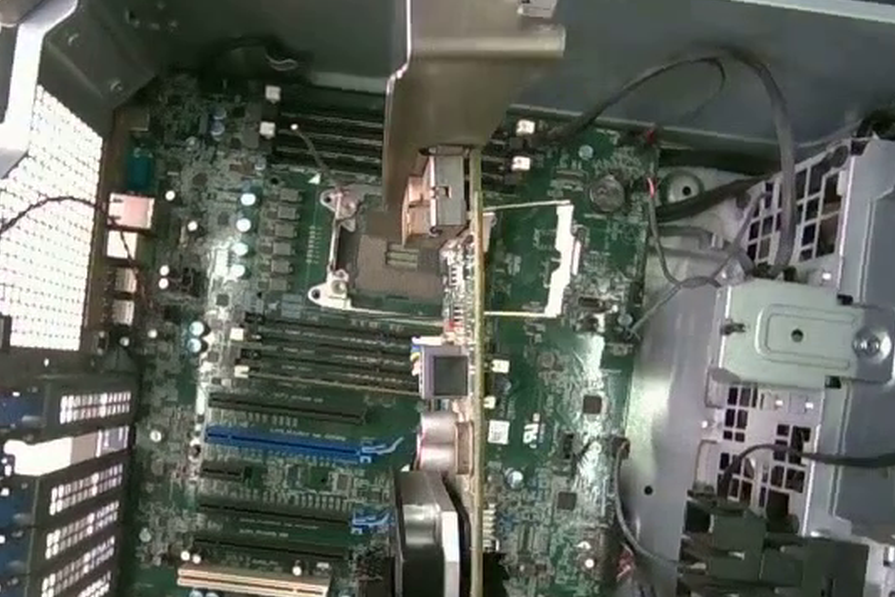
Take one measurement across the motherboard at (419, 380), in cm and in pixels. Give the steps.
True size ≈ 29.5 cm
Opposite edges: (122, 351), (625, 400)
Apparent size = √((625 − 122)² + (400 − 351)²) = 505 px
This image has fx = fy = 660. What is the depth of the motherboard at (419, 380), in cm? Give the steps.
Depth = focal length × true size / apparent size = 660 × 29.5 / 505 = 38.6 cm
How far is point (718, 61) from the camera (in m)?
0.298
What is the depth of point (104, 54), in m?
0.291
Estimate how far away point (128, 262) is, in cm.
36.1
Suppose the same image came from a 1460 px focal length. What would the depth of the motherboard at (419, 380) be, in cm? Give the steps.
Depth = focal length × true size / apparent size = 1460 × 29.5 / 505 = 85.3 cm
